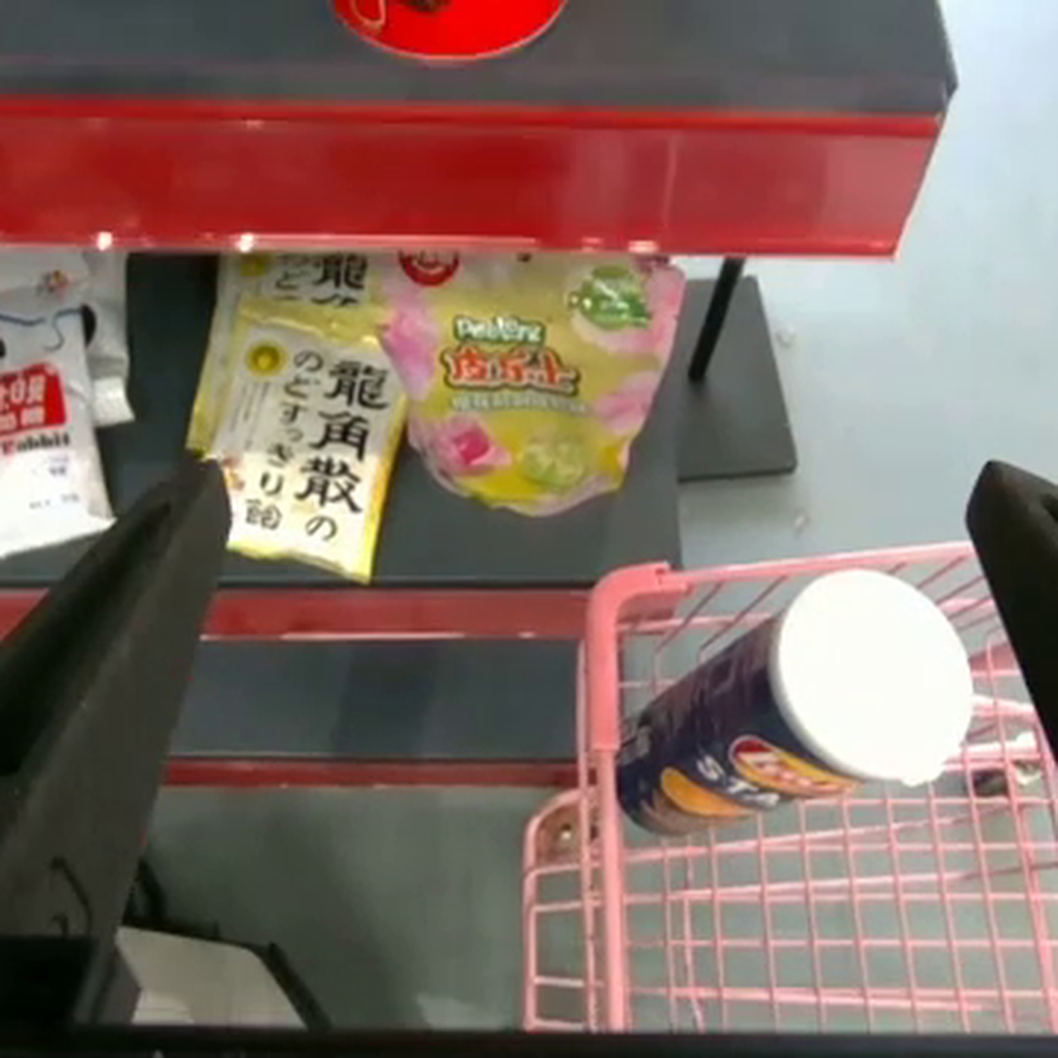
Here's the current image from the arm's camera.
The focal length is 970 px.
A robot ignoring depth compares the image sizes of the cart and the white lid. Would it overestimate or underestimate the true size of the cart relative to the white lid? underestimate
Pulled directly away from the camera, would the white lid lead the way ahead of the cart? no
To push the cart off the farther of the photo's left and right edges, which side of it do I poke, left or right? right
To back away from the cart, should the gripper move toward the left or right side of the image? left
Turned upside down by a half turn, would the image show the white lid in its left half? yes
